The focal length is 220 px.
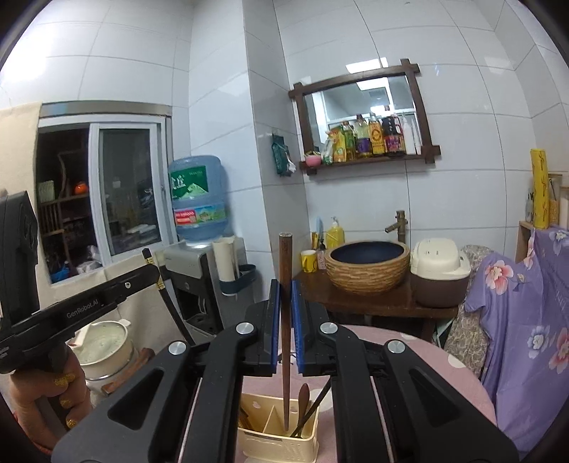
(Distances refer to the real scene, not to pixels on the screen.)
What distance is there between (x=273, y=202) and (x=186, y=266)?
497mm

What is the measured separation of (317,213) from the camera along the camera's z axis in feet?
4.181

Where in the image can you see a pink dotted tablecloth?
(427,360)

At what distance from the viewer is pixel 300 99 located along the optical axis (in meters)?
1.132

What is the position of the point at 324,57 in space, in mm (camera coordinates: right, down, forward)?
(236, -1052, 1012)

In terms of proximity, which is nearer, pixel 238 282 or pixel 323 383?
pixel 323 383

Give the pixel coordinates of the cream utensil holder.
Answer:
[281,442]

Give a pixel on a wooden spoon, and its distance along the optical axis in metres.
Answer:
(303,399), 0.231 metres

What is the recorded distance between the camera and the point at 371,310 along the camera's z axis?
0.724m

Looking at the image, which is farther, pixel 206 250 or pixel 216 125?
pixel 216 125

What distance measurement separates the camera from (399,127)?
85.1cm

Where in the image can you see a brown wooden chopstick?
(285, 328)

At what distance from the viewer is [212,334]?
36.18 inches

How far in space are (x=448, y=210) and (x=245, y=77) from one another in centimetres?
120.7

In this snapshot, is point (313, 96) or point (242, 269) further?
point (313, 96)

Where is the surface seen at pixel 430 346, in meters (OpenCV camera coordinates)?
(0.398, 0.318, 0.440)

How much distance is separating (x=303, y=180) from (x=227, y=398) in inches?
50.45

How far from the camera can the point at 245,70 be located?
0.855 m

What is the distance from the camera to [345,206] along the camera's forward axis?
3.862 feet

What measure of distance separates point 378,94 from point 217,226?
1.080 meters

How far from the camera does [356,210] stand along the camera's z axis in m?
1.149
